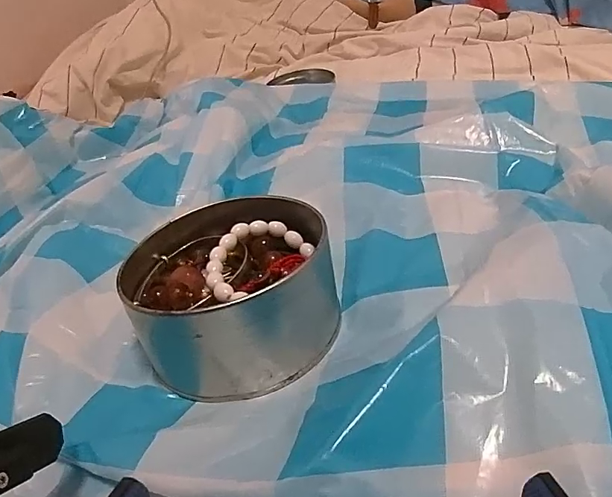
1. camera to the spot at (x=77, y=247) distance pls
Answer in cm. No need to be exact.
Estimated at 28 centimeters.
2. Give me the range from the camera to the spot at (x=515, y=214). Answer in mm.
I'd say 227 millimeters.
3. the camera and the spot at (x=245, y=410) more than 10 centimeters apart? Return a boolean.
true
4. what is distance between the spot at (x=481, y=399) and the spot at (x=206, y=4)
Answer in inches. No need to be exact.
I'd say 38 inches.
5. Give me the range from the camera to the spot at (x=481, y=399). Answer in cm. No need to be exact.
The camera is 13 centimeters from the spot at (x=481, y=399).
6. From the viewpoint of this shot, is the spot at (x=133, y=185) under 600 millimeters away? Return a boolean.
true
